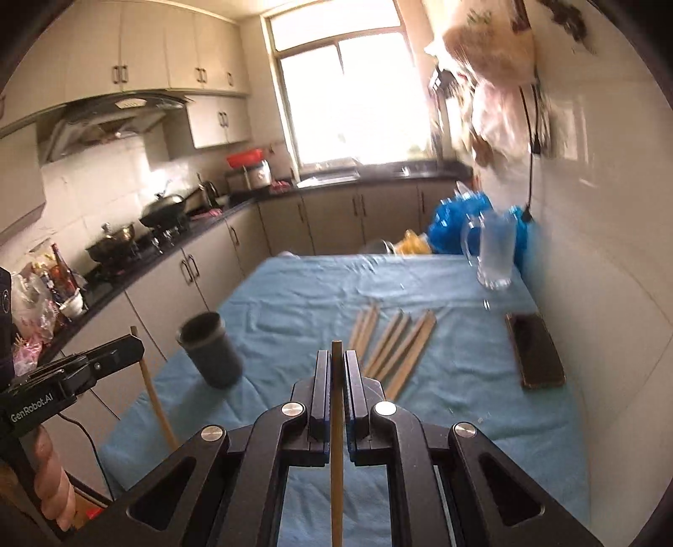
Question: What's the depth to point 123,384 (cm)? Digits only.
Answer: 76

Question: Next: depth of point 136,209 minus depth of point 309,479. Give it in cm. Digits only.
Answer: 103

Question: If I'm looking through this camera, how far away is point 375,239 (cm)? Digits only.
Answer: 163

Question: How far does point 309,479 sit from point 375,239 (cm)? Digits only.
Answer: 153

Question: What's the z-distance of point 384,145 from the camera (cm)? Digits only.
Answer: 182

Question: Estimate the distance from the camera to point 422,317. Give it in cm. Digits only.
Answer: 44

